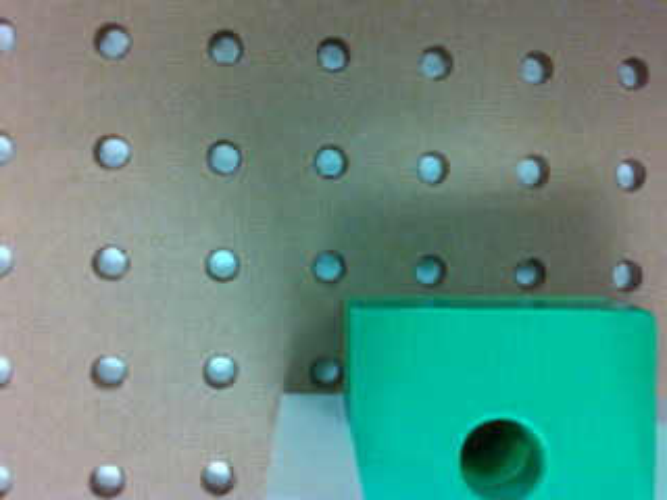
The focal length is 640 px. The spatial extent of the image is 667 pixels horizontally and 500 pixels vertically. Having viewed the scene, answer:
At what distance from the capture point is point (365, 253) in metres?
0.157

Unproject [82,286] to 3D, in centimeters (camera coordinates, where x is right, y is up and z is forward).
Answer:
(-5.9, -0.9, 15.0)

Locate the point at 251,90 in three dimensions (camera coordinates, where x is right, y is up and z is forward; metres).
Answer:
(-0.020, 0.038, 0.153)

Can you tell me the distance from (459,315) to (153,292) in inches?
2.85

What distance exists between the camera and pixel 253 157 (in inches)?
6.04

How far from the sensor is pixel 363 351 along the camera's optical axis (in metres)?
0.126

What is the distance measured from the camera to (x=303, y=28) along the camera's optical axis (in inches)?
6.07

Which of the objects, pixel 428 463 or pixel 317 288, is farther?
pixel 317 288

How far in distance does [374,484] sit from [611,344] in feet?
0.177

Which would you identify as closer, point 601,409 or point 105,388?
point 601,409

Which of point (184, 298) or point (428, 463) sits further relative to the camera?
point (184, 298)

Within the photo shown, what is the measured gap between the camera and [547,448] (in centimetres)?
12.6

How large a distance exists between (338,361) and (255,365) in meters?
0.020

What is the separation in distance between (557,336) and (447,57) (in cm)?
7.5

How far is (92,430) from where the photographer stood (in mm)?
151

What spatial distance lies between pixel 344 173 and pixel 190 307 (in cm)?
4.9

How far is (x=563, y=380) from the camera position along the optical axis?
12.6 centimetres

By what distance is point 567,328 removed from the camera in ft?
0.413

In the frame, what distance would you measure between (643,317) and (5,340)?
138mm

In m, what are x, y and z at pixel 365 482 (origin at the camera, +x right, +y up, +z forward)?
(0.006, -0.046, 0.125)

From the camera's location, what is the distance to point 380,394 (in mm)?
125
